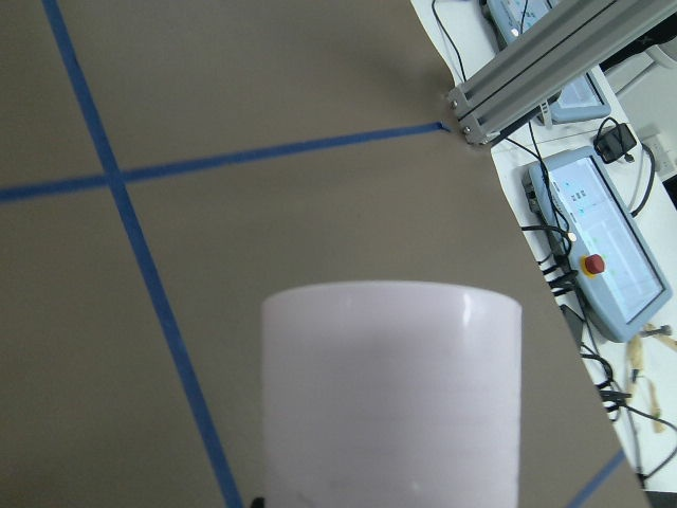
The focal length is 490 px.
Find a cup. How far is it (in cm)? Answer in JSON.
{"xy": [390, 391], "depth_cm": 10.0}
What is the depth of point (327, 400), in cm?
10.3
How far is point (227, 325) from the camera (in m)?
0.339
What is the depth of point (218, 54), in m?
0.413
